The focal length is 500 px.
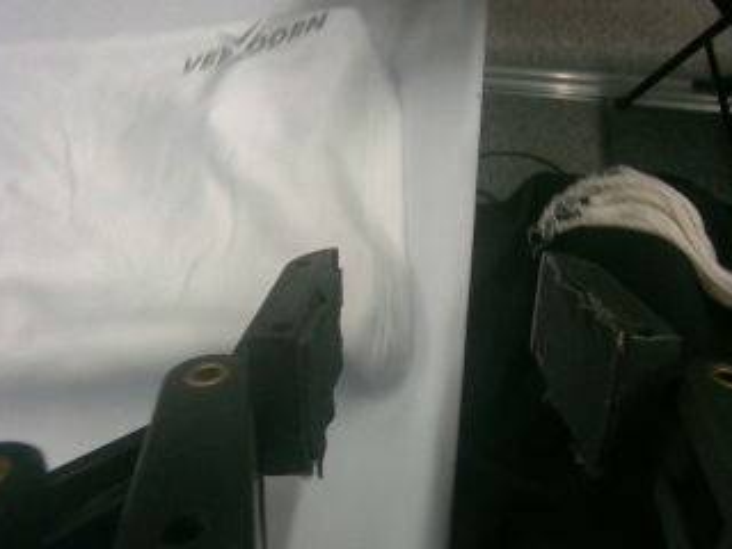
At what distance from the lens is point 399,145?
205mm

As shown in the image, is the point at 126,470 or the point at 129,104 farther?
the point at 129,104

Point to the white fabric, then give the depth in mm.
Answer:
(140, 193), 204 mm

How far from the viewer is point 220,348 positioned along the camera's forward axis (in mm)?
163

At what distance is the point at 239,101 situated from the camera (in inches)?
9.04

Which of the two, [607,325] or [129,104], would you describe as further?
[129,104]

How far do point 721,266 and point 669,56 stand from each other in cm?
124.0

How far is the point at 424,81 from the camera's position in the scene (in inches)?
8.93

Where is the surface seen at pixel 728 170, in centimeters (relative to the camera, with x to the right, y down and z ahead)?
(71.3, -20.5, 92.9)

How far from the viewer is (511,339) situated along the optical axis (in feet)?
0.588

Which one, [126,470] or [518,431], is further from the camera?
[518,431]

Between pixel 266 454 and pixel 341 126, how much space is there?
0.166 meters

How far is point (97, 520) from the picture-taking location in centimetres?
6.3

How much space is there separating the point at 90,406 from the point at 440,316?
11.3 cm

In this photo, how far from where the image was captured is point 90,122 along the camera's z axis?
0.231m

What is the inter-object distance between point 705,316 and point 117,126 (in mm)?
244

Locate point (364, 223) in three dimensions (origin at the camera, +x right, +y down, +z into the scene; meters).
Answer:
(0.000, -0.019, 0.185)

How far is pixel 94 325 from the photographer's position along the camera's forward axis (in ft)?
0.563
